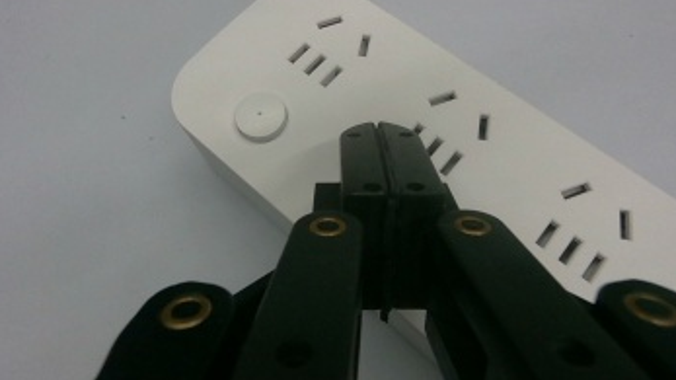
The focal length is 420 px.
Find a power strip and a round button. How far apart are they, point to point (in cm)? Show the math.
Power strip: pixel (316, 67), depth ~ 12.3 cm
Round button: pixel (262, 117), depth ~ 11.5 cm
Difference across the image ~ 2.1 cm
Depth difference = 12.3 - 11.5 = 0.8 cm
Distance = sqrt(difference across the image**2 + depth difference**2) = sqrt(2.1**2 + 0.8**2) = 2.2 cm
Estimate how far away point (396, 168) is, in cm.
8.6
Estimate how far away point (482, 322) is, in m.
0.061
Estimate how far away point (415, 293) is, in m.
0.085
